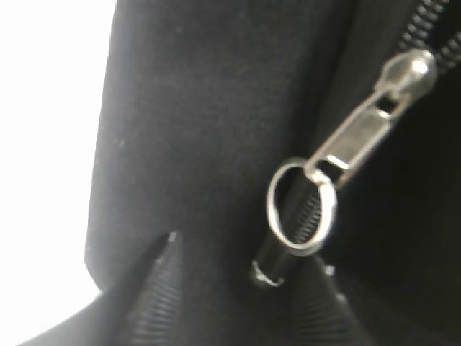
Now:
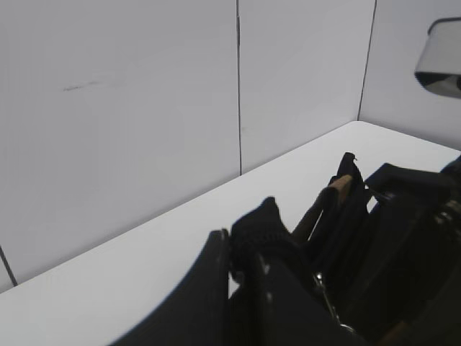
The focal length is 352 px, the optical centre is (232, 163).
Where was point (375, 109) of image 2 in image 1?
out of view
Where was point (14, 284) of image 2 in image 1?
out of view
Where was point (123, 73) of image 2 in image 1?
out of view
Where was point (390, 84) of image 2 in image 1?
out of view
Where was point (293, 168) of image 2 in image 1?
out of view
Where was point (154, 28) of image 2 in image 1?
out of view
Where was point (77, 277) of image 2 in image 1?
out of view
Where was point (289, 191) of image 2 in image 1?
out of view
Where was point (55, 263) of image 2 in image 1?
out of view
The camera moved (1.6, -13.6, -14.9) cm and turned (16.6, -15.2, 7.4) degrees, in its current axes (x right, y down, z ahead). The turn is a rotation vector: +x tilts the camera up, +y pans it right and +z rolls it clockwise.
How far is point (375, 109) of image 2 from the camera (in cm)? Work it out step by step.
In image 1: out of view, so can't triangulate
Depth ≈ 82.8 cm
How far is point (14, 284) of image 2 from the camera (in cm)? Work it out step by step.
In image 1: out of view, so can't triangulate
Depth ≈ 44.9 cm
